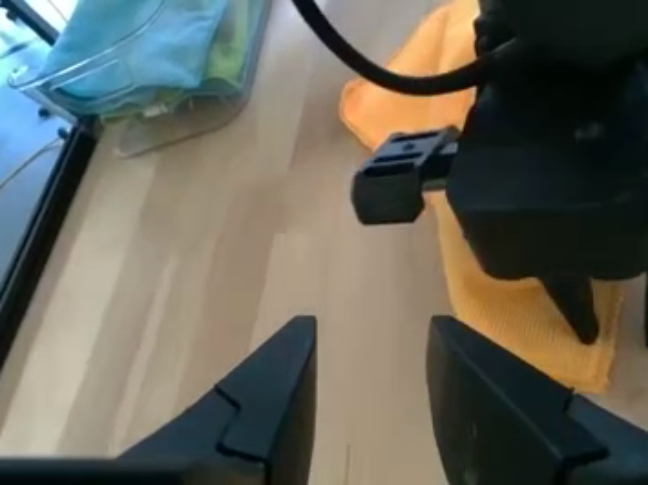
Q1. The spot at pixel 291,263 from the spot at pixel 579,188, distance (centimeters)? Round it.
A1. 22 centimetres.

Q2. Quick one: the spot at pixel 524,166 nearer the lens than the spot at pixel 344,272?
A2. Yep.

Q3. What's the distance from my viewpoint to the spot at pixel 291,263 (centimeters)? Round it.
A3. 36 centimetres.

